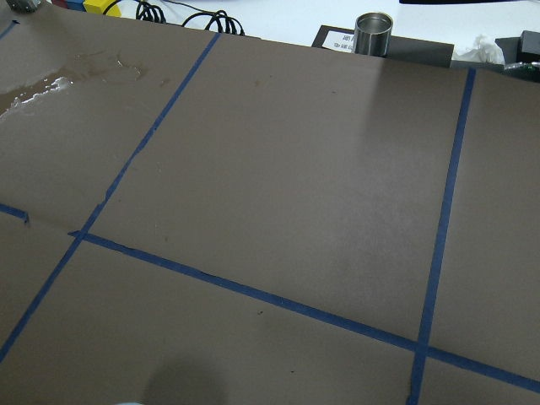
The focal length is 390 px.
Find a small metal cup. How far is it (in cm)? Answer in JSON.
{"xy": [374, 25], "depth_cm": 60.2}
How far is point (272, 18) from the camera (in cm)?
82.4
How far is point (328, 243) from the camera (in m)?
0.437
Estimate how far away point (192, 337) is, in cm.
39.6
